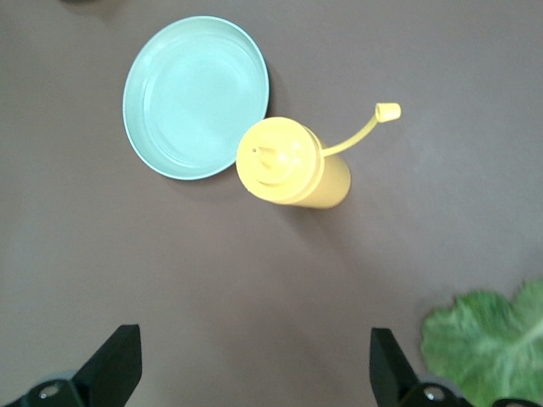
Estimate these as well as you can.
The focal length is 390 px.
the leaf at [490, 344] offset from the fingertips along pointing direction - 0.186 m.
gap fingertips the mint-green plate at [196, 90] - 0.387 m.
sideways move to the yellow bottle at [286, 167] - Right 0.013 m.
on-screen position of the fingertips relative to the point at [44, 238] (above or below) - Below.
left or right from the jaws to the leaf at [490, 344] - Right.
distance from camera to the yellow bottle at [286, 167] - 0.270 m.
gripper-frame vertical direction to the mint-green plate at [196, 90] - Up.
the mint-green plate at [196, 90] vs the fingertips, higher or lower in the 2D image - Higher.
